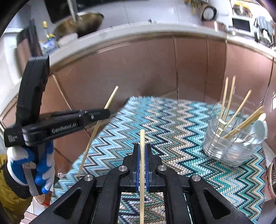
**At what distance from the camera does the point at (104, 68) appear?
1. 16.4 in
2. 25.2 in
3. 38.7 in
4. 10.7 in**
1. 16.4 in

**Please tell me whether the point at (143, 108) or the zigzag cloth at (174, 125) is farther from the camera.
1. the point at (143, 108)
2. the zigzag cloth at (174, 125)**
1. the point at (143, 108)

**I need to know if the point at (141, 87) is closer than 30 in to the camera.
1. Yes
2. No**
1. Yes

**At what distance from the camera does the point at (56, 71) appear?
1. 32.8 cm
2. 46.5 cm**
1. 32.8 cm

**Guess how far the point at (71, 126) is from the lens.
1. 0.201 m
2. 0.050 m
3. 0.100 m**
3. 0.100 m

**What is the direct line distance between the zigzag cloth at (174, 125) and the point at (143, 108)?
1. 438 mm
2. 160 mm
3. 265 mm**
2. 160 mm

